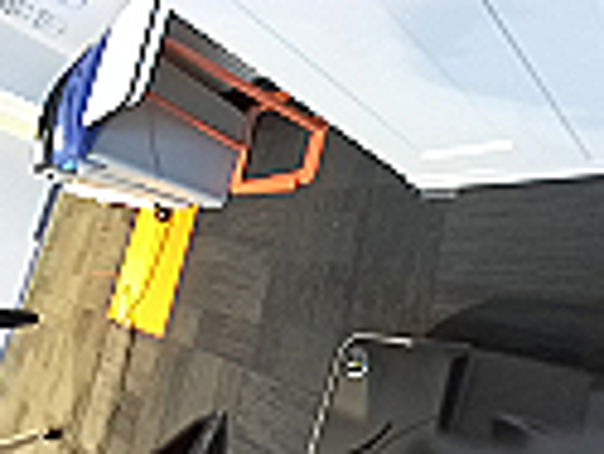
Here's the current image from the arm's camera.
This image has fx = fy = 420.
Query: Work out how far pixel (x=181, y=243) is from the camera's viewpoint.
Result: Roughly 1.97 metres from the viewpoint.
Query: Work out how far pixel (x=456, y=147) is from the camera's viewpoint.
Result: Roughly 0.90 metres from the viewpoint.
Query: Work out how far pixel (x=161, y=99) is from the camera's viewpoint.
Result: Roughly 1.56 metres from the viewpoint.
